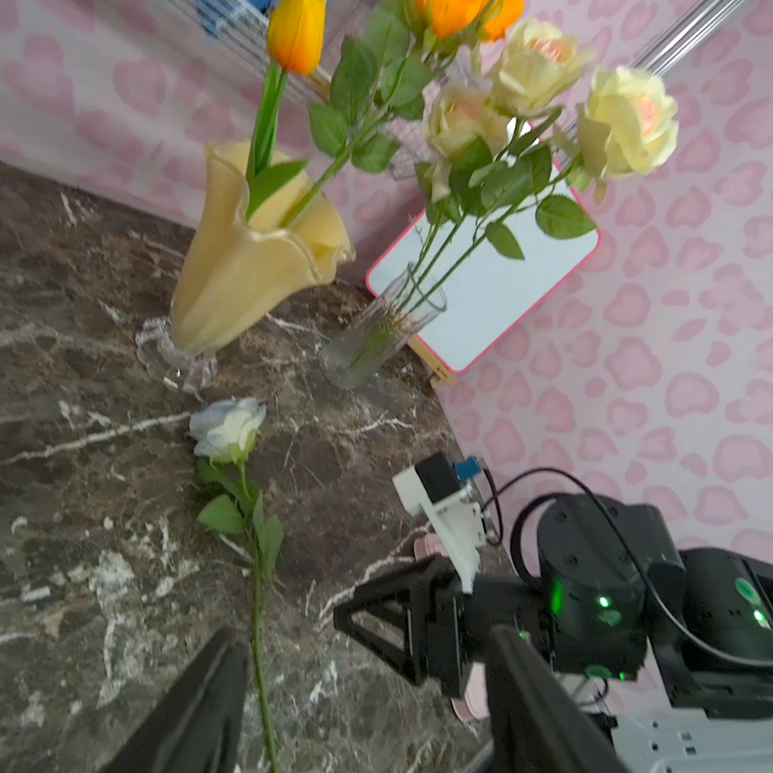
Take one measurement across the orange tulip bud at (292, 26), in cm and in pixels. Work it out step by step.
Actual size ≈ 3.3 cm
Opposite edges: (269, 25), (324, 29)
Size in pixels = √((324 − 269)² + (29 − 25)²) = 55 px
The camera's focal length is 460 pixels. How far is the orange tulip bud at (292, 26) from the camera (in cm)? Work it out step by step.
Distance = focal length × actual size / size in pixels = 460 × 3.3 / 55 = 27.6 cm
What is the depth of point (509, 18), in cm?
47.3
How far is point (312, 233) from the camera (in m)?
0.455
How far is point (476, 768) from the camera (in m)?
0.523
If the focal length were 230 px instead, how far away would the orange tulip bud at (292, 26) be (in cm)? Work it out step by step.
Distance = focal length × actual size / size in pixels = 230 × 3.3 / 55 = 13.8 cm
